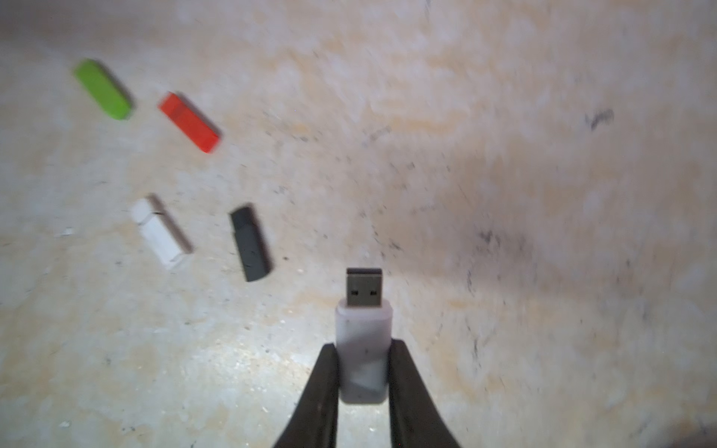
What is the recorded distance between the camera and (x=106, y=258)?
0.207 m

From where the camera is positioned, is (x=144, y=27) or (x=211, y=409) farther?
(x=144, y=27)

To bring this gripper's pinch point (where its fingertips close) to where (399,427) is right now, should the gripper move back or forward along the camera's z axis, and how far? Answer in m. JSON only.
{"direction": "back", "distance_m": 0.022}

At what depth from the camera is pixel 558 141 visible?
0.194 m

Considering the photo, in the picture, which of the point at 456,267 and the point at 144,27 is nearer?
the point at 456,267

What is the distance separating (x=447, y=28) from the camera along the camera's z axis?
0.206 meters

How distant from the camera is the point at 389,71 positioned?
0.205 m

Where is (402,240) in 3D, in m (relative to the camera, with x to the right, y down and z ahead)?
(0.032, 0.015, 0.194)

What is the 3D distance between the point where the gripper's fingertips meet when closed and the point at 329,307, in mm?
102

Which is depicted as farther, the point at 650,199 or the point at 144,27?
the point at 144,27

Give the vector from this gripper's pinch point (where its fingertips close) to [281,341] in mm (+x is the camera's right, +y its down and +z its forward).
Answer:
(-62, 37, 98)

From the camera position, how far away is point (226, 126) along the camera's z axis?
0.688 ft

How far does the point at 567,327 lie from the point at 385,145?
185 millimetres

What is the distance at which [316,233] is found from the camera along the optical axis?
0.651ft

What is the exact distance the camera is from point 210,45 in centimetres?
21.6

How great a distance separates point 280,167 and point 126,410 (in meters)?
0.215

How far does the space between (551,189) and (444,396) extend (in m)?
0.165

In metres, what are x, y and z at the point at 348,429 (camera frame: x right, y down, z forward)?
(-0.009, 0.144, 0.185)

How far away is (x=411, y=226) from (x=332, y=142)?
0.293 ft

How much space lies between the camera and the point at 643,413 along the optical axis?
17.6 cm

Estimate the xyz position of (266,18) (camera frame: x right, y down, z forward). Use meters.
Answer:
(-0.081, -0.162, 0.215)

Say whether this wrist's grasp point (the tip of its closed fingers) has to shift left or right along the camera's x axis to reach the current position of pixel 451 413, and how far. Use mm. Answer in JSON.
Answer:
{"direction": "right", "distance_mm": 65}

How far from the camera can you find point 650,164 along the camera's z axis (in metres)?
0.189

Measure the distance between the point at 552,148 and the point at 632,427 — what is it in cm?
19.3

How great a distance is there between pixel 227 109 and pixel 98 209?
0.134 meters
